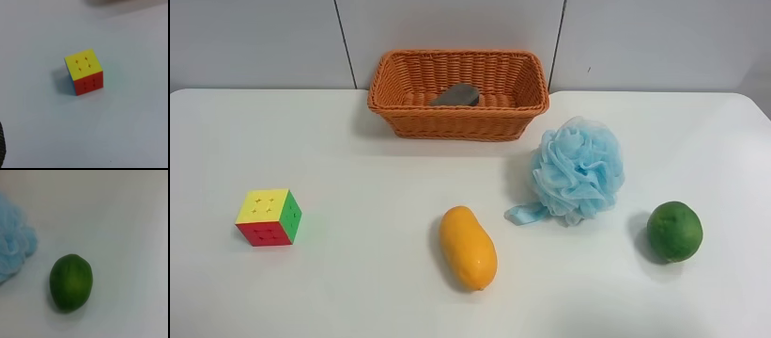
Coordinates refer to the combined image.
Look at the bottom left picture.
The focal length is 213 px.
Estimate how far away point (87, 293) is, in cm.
25.4
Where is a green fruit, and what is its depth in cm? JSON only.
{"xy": [70, 282], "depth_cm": 24.3}
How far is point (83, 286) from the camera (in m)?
0.247
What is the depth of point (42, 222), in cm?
35.5
